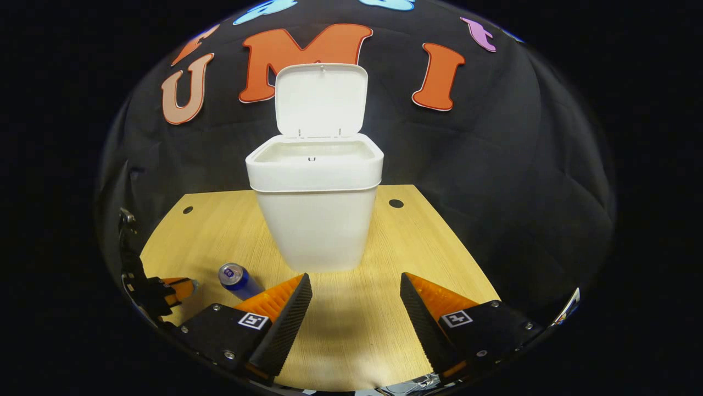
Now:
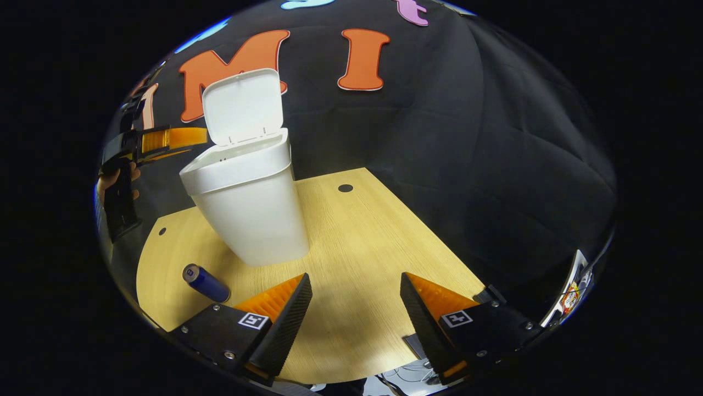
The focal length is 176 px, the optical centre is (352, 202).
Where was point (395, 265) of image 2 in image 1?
hidden
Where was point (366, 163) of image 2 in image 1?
[416, 180]
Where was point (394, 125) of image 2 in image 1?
[452, 147]
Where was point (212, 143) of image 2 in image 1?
[277, 132]
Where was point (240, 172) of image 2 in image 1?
[331, 178]
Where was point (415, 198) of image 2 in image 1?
[454, 221]
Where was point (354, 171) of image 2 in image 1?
[404, 187]
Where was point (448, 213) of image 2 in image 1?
[481, 241]
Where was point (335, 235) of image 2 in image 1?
[387, 251]
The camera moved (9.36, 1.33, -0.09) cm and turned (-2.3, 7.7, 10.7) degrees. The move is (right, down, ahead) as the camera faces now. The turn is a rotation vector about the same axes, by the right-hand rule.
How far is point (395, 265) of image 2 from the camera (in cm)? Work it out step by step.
Same point in image 1: hidden, so can't triangulate
Estimated depth ≈ 34.1 cm
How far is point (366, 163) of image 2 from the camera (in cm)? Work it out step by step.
Same point in image 1: (416, 180)
Lens distortion: too large to triangulate
Estimated depth ≈ 71.9 cm
